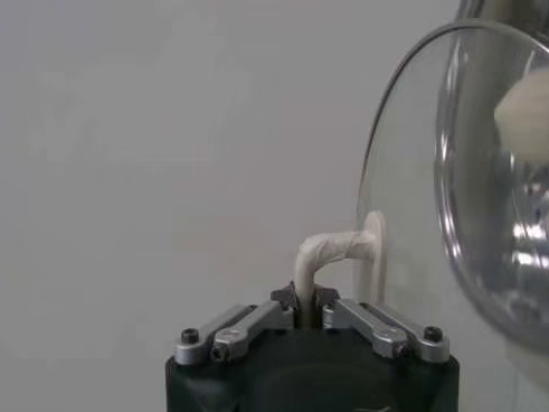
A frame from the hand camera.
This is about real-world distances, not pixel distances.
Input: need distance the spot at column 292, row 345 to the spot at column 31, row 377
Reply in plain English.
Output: The Euclidean distance from the spot at column 292, row 345 to the spot at column 31, row 377 measures 23.0 inches.
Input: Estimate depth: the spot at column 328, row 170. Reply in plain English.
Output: In this image, the depth of the spot at column 328, row 170 is roughly 21.3 inches.
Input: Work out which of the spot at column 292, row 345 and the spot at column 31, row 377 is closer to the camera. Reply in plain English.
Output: Between the spot at column 292, row 345 and the spot at column 31, row 377, the one that comes first in depth is the spot at column 292, row 345.
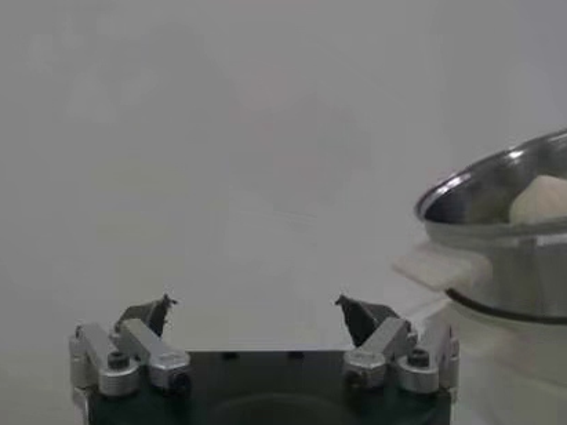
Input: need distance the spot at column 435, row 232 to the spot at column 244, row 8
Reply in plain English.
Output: The Euclidean distance from the spot at column 435, row 232 to the spot at column 244, row 8 measures 16.9 inches.
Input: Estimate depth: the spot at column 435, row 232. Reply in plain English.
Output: In this image, the depth of the spot at column 435, row 232 is roughly 15.8 inches.
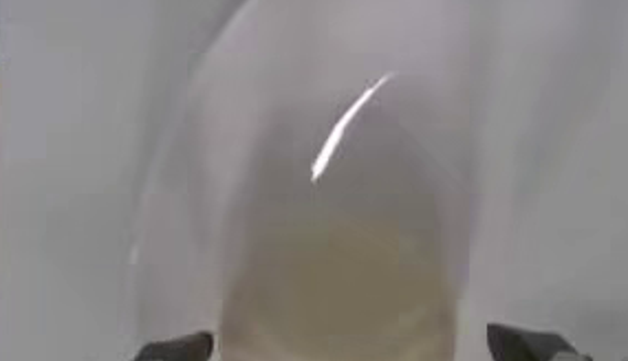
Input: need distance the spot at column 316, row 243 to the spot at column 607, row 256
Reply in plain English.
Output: The Euclidean distance from the spot at column 316, row 243 to the spot at column 607, row 256 measures 4.2 inches.
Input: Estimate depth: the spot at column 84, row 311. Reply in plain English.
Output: In this image, the depth of the spot at column 84, row 311 is roughly 10.8 inches.
